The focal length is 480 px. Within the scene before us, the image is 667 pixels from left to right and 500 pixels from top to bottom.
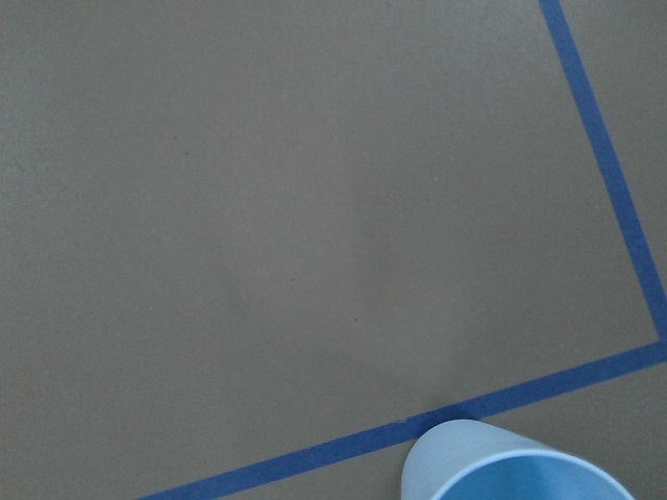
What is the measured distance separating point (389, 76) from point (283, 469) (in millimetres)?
198

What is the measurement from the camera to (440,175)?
0.238 m

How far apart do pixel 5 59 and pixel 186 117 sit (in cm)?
9.9

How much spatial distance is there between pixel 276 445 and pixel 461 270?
4.78 inches

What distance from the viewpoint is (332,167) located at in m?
0.240

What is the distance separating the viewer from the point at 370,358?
231 millimetres

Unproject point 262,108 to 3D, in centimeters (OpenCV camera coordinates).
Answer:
(-3.6, -7.2, 24.3)

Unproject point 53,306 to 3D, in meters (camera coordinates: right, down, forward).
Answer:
(-0.137, 0.027, 0.236)

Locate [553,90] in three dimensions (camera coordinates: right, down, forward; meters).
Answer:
(0.110, -0.081, 0.241)

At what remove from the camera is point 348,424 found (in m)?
0.229

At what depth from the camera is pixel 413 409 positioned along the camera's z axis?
0.752 feet

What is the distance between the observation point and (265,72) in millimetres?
244

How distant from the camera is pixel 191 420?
23.0 centimetres

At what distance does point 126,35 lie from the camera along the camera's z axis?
0.810ft

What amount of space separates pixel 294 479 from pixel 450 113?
7.59 inches

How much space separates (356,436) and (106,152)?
0.186 meters

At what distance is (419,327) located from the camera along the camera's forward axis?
0.232m

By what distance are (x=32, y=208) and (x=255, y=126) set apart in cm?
11.8
